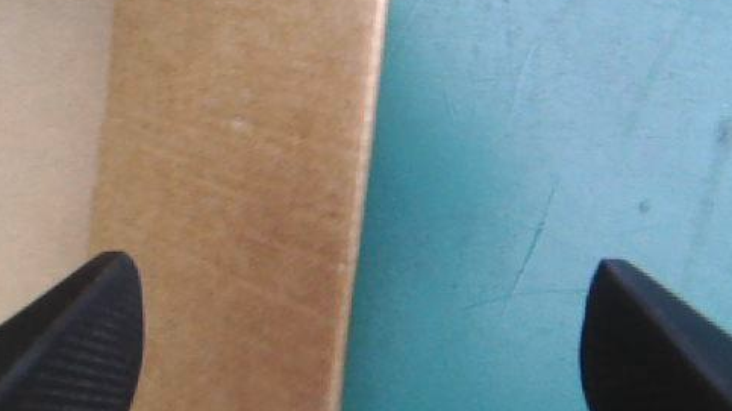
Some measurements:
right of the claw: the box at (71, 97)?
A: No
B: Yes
A: No
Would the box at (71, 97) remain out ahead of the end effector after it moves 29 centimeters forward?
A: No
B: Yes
A: No
